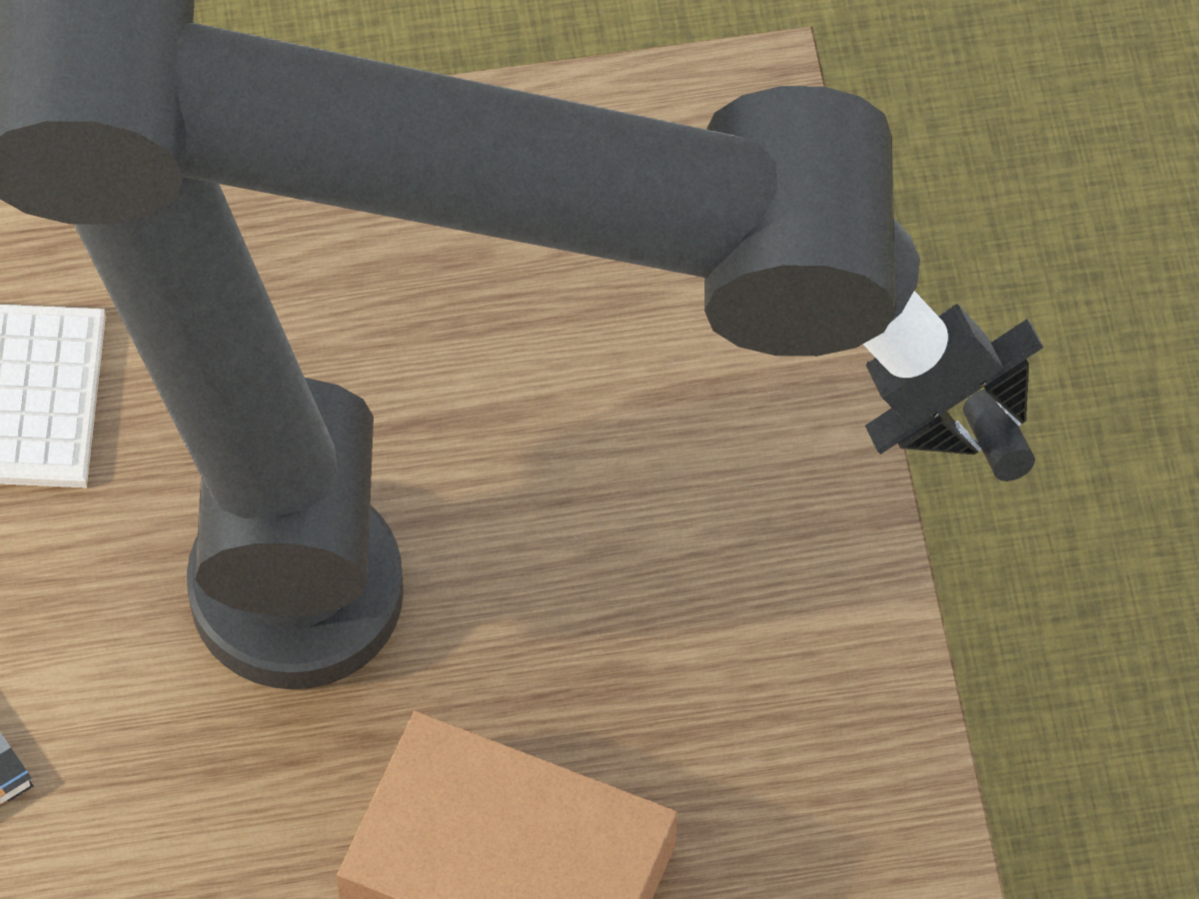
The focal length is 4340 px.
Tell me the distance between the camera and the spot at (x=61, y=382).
Around 9.5 ft.
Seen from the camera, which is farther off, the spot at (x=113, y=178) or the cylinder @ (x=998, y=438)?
The cylinder @ (x=998, y=438).
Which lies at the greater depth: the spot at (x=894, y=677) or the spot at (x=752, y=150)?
The spot at (x=894, y=677) sits farther back.
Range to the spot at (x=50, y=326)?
About 9.6 ft.
